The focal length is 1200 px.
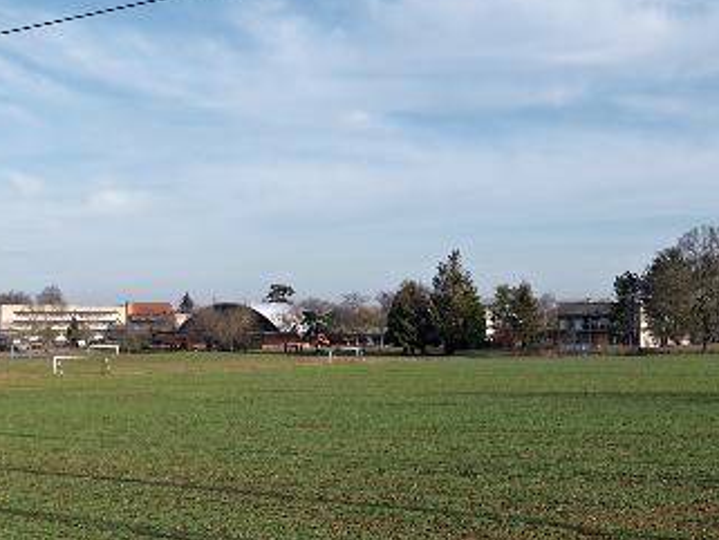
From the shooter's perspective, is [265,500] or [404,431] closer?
[265,500]

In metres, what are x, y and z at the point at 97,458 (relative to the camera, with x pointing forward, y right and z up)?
(26.33, -5.52, -4.00)

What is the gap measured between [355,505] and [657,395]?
25924 millimetres

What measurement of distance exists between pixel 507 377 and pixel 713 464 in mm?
40389

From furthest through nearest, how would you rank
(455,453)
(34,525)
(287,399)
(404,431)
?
1. (287,399)
2. (404,431)
3. (455,453)
4. (34,525)

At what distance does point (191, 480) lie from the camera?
2172 centimetres

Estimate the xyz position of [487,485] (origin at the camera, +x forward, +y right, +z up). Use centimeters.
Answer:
(1944, 208, -348)

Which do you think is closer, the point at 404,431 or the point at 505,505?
the point at 505,505

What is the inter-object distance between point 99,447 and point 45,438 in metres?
3.57

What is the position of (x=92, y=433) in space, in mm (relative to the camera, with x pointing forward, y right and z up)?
(32939, -7027, -4346)

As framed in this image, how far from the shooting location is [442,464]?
74.2 ft

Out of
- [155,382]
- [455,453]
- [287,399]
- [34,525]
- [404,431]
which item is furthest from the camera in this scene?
[155,382]

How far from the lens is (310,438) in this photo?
29426mm

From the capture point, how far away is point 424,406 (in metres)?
39.7

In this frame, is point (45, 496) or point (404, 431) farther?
point (404, 431)

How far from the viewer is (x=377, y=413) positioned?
3715 cm

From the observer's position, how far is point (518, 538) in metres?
14.6

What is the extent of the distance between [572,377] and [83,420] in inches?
1106

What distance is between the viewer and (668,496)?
57.5 ft

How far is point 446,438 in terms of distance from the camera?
1105 inches

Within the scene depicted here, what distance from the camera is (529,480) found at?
19.9 m

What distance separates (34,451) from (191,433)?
15.9 feet

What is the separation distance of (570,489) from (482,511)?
2.50m
